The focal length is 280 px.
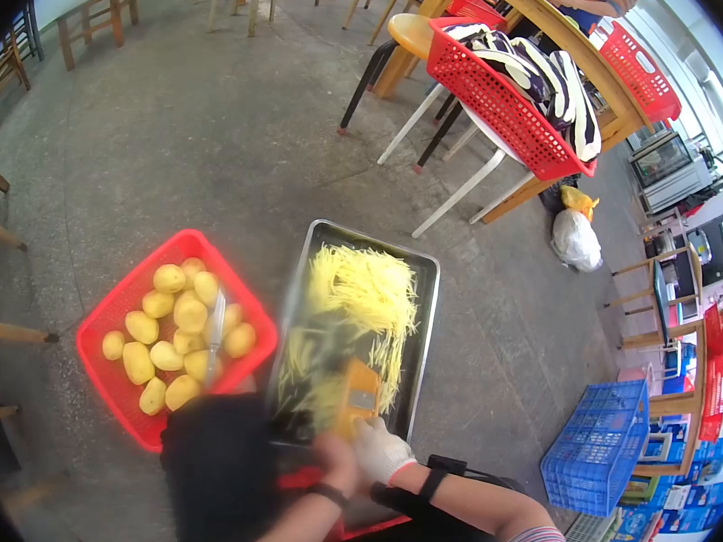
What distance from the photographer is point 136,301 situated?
45.6 centimetres

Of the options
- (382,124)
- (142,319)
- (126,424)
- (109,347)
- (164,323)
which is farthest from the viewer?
(382,124)

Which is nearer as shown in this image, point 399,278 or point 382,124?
point 399,278

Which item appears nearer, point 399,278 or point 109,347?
point 109,347

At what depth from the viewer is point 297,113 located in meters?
0.80

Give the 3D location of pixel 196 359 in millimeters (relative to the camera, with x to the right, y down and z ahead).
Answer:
(-344, 182, 496)

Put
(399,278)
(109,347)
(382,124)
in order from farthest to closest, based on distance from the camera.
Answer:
(382,124) → (399,278) → (109,347)

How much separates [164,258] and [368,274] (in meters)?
0.48

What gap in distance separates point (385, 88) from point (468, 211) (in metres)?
0.57

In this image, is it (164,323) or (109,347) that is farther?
(164,323)

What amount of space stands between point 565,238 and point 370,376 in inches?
41.13

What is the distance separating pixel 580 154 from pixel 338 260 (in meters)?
0.59

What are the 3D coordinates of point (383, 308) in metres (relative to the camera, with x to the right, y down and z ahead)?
(0.054, 0.094, 0.705)

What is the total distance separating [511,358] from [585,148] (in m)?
0.75

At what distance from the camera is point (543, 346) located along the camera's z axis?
0.92 m

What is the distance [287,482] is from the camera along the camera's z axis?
0.48 metres

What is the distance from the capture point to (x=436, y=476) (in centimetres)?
35.4

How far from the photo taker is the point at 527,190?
77.3 cm

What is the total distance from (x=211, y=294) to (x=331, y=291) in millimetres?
285

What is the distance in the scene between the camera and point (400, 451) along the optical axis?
0.39 m

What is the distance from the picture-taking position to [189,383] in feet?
1.52

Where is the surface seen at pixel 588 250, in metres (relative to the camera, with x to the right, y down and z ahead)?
(1.051, -0.101, 0.994)

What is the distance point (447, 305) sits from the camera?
81.8cm
